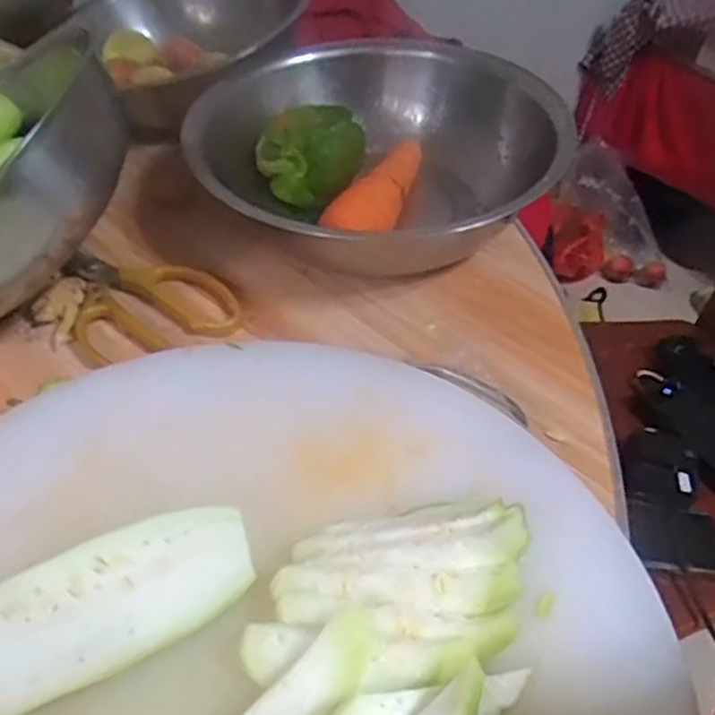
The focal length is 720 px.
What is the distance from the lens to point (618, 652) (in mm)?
329

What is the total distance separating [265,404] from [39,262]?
7.80 inches

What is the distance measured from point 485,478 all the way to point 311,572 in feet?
0.363

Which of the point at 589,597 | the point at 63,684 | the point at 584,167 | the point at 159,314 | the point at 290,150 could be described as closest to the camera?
the point at 63,684

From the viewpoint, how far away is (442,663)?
30.1 centimetres

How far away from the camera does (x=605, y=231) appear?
162.0 centimetres

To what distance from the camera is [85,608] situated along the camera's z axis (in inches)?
12.48

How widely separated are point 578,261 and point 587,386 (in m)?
1.163

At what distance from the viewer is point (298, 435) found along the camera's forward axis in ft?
1.358

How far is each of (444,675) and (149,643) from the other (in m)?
0.128

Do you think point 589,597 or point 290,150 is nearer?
point 589,597

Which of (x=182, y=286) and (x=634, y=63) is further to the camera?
(x=634, y=63)

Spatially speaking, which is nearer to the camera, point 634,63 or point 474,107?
point 474,107

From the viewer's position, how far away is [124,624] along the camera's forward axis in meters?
0.313

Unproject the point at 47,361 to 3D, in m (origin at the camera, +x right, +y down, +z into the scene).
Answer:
(-0.216, 0.003, 0.498)

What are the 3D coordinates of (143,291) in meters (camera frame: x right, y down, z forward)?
(-0.164, -0.050, 0.548)

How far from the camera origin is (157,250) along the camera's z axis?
0.596 metres

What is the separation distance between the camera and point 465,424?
1.367 feet

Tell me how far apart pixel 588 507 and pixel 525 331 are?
0.567 ft

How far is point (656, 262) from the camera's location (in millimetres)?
1632

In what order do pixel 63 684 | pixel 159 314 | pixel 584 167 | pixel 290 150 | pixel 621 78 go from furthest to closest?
pixel 621 78, pixel 584 167, pixel 290 150, pixel 159 314, pixel 63 684

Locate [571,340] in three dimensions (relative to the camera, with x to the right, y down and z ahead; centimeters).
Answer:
(15.2, -1.2, 51.1)

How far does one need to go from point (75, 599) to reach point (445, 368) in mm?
253
